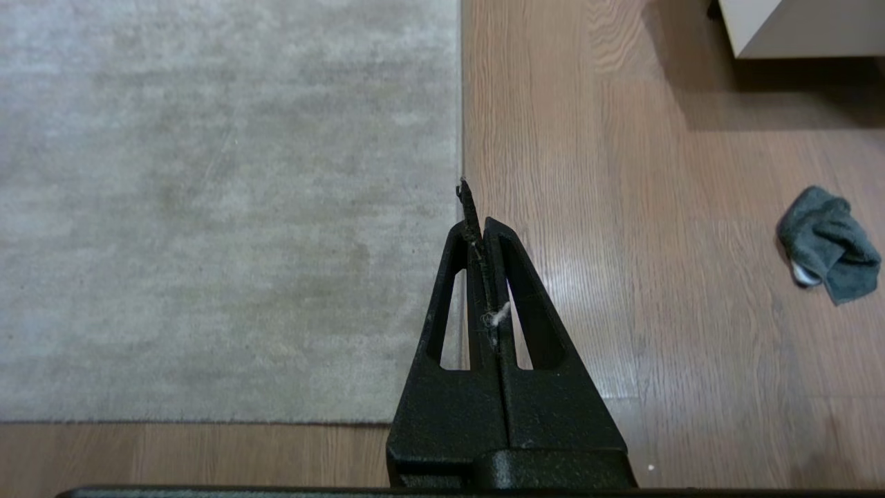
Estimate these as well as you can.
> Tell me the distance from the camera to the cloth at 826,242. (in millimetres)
716 mm
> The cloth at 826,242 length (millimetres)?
186 mm
